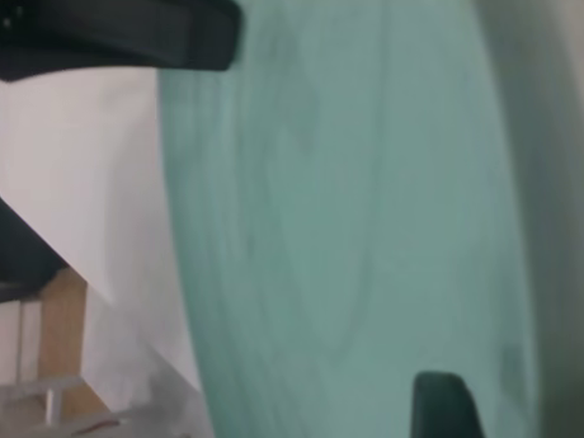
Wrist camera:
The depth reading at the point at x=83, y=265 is 61.0 cm.
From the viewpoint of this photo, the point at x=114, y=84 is 54.3 cm away.
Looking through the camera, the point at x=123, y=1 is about 24.2 cm away.
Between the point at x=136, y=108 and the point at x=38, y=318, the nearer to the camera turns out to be the point at x=136, y=108.
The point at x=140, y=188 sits 52.6 cm from the camera.
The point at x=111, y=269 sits 57.2 cm from the camera.
